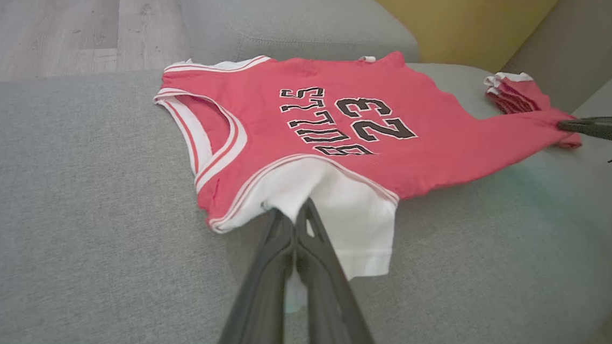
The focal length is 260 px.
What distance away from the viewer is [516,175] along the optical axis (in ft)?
1.182

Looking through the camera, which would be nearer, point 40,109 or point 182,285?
point 182,285

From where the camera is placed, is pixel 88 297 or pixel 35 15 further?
pixel 35 15

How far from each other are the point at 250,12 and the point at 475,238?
599 mm

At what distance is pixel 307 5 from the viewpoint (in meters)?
0.646

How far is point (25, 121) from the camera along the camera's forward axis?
239 millimetres

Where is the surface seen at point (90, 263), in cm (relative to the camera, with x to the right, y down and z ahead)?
(-15.1, 6.4, 17.0)

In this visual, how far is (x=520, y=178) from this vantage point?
35.7cm

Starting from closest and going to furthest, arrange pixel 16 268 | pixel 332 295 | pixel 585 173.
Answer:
pixel 332 295
pixel 16 268
pixel 585 173

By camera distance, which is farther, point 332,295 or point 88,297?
point 88,297

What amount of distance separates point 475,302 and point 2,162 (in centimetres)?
43.4

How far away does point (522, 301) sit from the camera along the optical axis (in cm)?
24.9

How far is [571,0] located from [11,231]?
1.210 meters

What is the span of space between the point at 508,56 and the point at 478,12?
24.8cm

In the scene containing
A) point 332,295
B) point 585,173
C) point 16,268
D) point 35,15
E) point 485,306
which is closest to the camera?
point 332,295

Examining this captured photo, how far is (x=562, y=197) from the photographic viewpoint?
1.198 ft

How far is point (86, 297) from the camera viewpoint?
0.158 m

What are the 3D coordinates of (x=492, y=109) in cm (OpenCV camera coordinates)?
(32.6, -11.0, 47.2)

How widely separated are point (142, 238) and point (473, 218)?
32.0cm

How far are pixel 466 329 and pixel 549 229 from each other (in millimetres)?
199

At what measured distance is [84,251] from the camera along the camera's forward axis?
174 millimetres

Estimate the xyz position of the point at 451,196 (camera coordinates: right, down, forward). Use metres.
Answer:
(0.162, 0.027, 0.298)

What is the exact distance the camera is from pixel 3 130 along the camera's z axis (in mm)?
226
